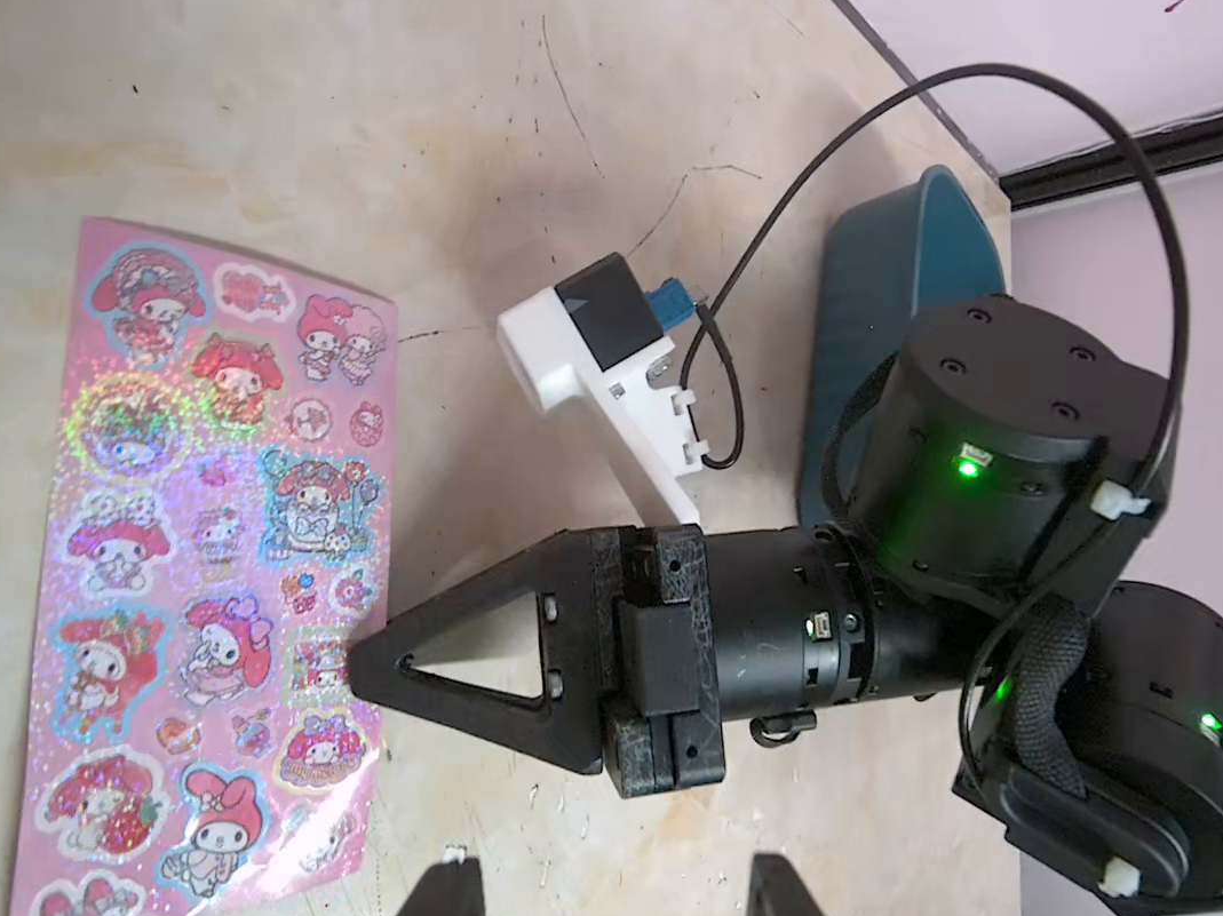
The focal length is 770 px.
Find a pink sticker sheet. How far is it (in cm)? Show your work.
Pixel: (205, 743)
Edges: (40, 598), (357, 627)
Apparent size = √((357 − 40)² + (627 − 598)²) = 318 px
Real size ≈ 8.1 cm
Depth = focal length × real size / apparent size = 770 × 8.1 / 318 = 19.6 cm
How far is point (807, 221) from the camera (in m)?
0.464
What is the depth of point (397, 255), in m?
0.254
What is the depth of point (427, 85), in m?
0.266
